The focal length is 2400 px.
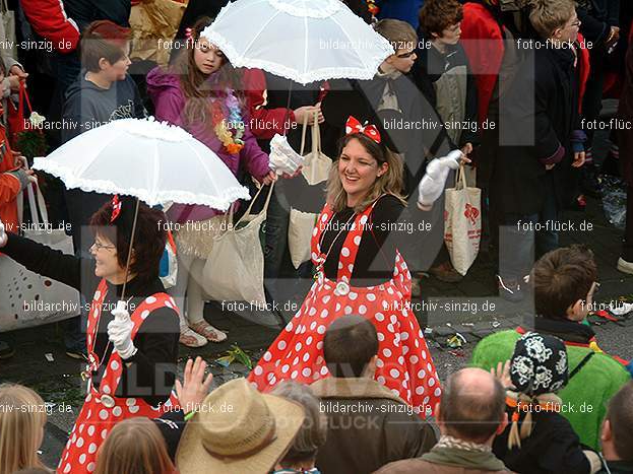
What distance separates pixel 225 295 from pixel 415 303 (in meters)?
2.41

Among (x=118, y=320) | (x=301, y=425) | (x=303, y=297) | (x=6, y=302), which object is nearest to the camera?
(x=301, y=425)

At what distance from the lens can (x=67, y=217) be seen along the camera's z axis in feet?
54.0

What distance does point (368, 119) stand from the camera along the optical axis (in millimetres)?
16283

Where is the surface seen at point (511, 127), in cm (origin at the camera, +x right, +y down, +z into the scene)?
(143, -80, 1760)

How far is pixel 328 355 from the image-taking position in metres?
9.62

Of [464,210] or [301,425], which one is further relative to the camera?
[464,210]

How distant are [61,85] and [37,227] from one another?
2314mm

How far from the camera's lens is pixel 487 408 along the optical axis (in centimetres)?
834

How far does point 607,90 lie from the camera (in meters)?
22.4

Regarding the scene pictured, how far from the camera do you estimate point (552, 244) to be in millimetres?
18272

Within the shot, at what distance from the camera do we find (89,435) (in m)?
10.5

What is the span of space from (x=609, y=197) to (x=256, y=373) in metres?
9.52

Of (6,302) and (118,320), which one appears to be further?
(6,302)

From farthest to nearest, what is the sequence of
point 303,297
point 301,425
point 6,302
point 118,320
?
point 303,297, point 6,302, point 118,320, point 301,425

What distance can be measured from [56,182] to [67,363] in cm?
202

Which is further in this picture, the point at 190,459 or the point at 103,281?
the point at 103,281

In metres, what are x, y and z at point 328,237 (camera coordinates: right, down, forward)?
(0.06, 0.00, 12.55)

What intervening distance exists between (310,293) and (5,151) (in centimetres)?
235

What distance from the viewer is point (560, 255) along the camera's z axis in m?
10.8

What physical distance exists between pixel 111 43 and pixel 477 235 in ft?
13.5

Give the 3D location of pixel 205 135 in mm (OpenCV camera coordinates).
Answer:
(-697, -639, 15107)

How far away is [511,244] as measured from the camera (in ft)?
59.7
